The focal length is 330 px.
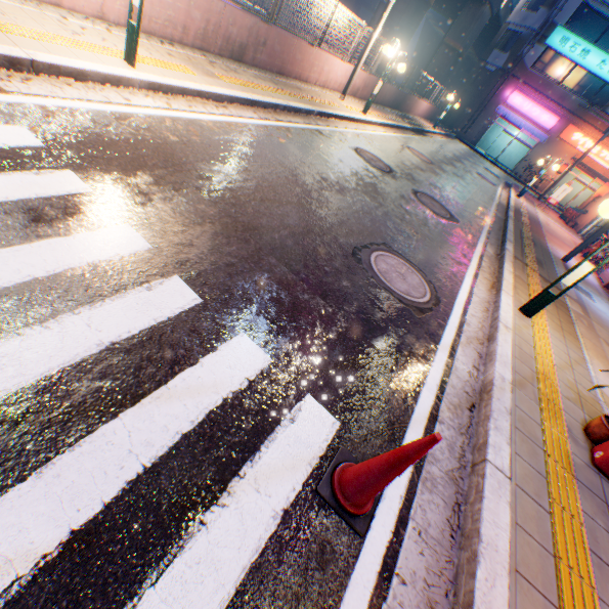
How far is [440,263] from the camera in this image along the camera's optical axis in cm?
600

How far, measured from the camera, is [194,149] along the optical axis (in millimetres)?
4521

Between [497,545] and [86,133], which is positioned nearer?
[497,545]

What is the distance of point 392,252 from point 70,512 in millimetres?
4903

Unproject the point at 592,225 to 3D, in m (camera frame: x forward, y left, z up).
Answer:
(19.22, -16.78, 4.60)

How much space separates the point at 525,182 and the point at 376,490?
3772 centimetres

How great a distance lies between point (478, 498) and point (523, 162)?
37.0 meters

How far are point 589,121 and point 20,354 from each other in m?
39.0

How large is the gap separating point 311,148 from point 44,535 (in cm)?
733

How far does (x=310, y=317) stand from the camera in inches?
127

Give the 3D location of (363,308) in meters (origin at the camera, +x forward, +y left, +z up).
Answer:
(3.79, -0.69, -0.05)

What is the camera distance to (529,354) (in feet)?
14.9

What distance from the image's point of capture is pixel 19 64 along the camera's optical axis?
3640 mm

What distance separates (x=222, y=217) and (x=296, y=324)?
1.59 m

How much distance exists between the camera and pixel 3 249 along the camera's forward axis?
220 centimetres

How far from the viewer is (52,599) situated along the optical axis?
4.27 ft

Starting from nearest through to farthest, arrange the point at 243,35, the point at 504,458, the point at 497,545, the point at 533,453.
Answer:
1. the point at 497,545
2. the point at 504,458
3. the point at 533,453
4. the point at 243,35

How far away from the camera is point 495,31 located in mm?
36687

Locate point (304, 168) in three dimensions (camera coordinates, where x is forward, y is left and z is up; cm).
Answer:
(608, 0, 253)

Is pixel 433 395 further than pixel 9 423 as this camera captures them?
Yes

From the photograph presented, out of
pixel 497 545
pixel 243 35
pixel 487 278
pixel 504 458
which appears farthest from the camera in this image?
pixel 243 35

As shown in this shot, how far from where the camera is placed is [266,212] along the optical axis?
14.0ft

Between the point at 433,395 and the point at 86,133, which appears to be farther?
the point at 86,133
